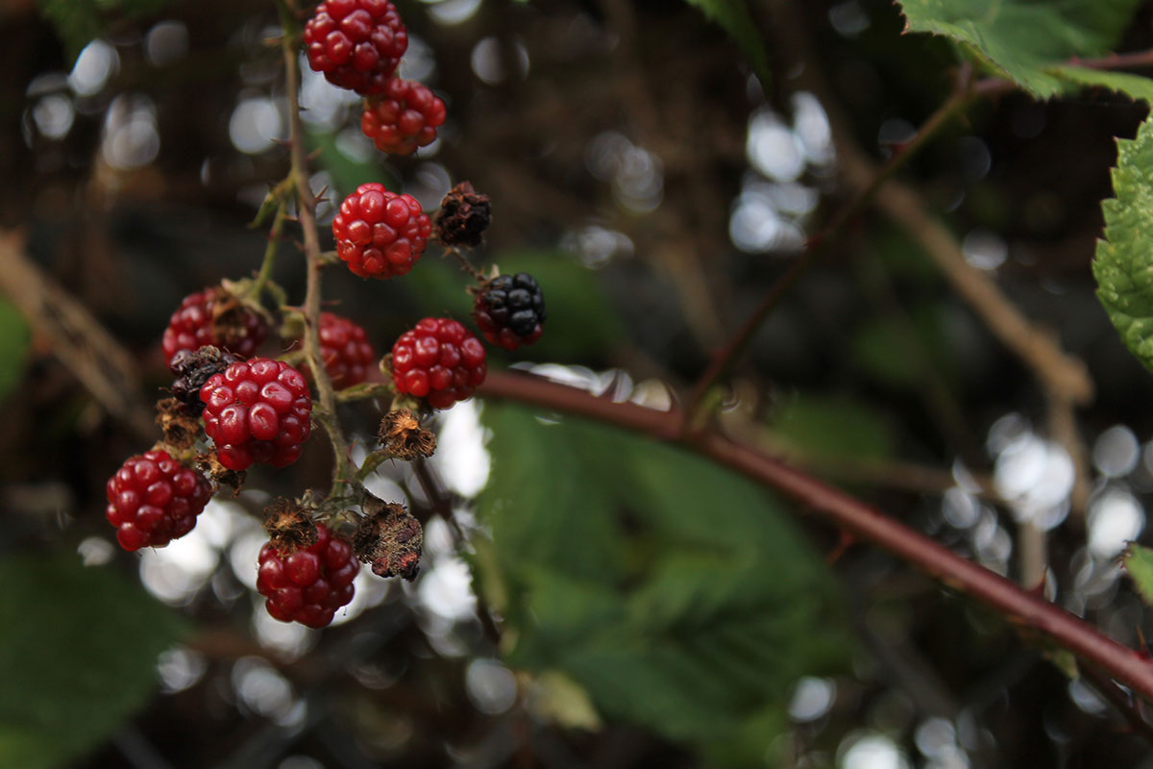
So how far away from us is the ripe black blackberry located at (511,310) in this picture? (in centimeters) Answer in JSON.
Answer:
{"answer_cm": 19.0}
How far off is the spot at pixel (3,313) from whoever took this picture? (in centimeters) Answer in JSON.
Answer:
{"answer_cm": 29.1}
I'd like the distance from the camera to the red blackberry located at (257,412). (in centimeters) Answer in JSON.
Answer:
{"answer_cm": 16.4}
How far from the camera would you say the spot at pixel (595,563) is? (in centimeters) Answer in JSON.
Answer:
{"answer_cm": 33.6}
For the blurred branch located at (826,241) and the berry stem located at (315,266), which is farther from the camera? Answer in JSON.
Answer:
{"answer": "blurred branch"}
